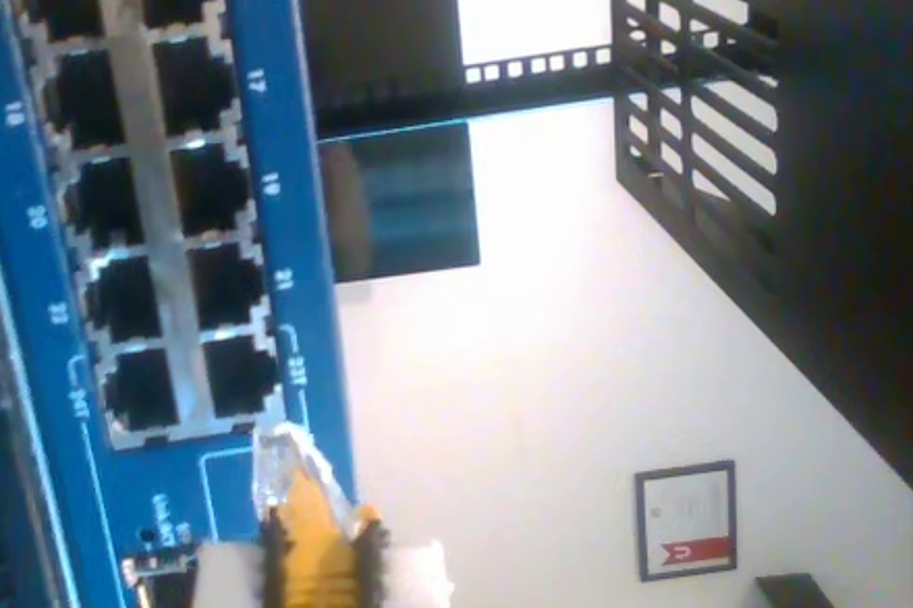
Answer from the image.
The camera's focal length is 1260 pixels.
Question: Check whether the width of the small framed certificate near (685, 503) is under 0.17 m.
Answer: No

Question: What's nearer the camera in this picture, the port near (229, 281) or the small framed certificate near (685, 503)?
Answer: The port

